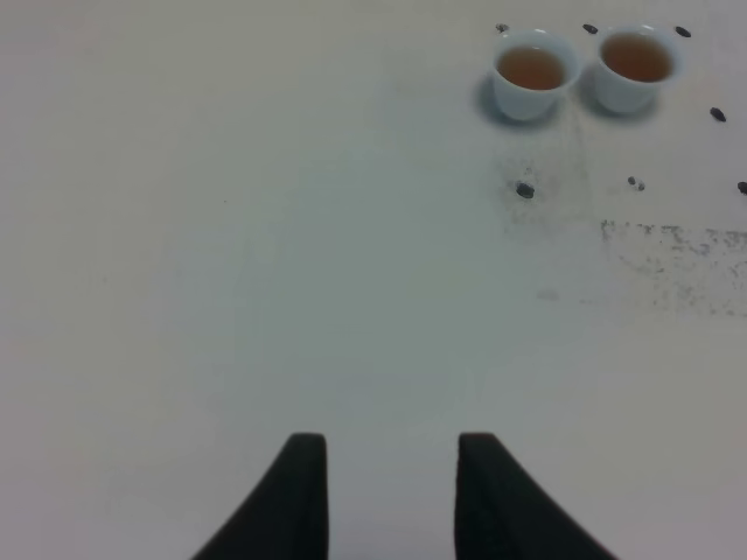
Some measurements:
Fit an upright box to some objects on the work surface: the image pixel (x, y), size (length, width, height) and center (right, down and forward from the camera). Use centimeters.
1. white cup: [518, 104], [5.3, 5.0, 4.4], [10.0, -12.4, 46.0] cm

